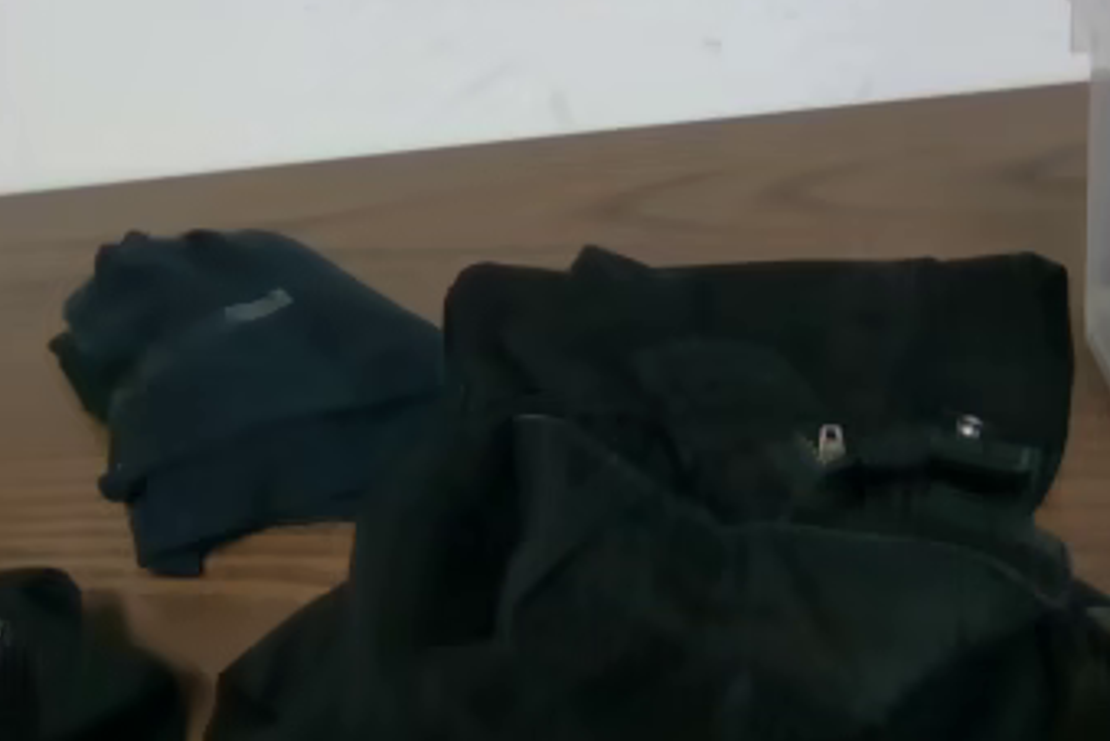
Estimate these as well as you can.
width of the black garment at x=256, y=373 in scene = 12.2 cm
